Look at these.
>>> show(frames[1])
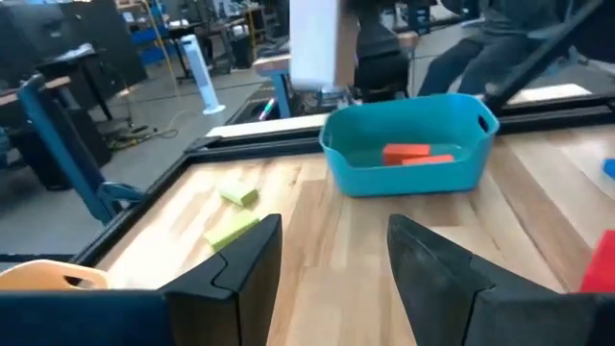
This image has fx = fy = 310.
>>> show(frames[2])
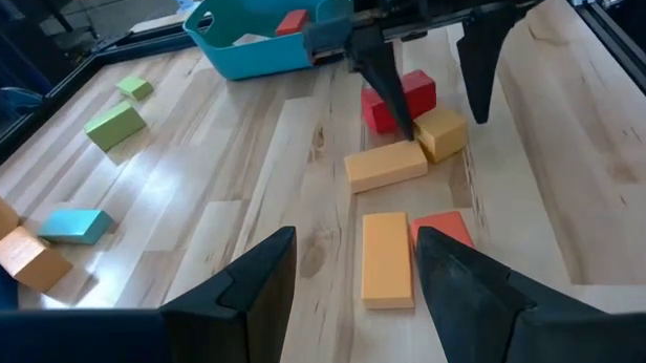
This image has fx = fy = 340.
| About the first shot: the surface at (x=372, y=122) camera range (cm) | 47.4 |
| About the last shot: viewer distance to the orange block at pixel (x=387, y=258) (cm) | 20.8 |
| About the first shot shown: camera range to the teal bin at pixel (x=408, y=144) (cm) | 43.6 |
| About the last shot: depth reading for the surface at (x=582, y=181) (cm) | 22.3 |
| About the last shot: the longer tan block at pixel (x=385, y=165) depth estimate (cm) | 26.0 |
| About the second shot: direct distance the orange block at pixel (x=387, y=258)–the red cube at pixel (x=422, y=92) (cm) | 15.1 |
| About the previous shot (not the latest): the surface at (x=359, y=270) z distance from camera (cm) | 30.7 |
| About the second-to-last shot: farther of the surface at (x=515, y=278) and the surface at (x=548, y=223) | surface at (x=548, y=223) |
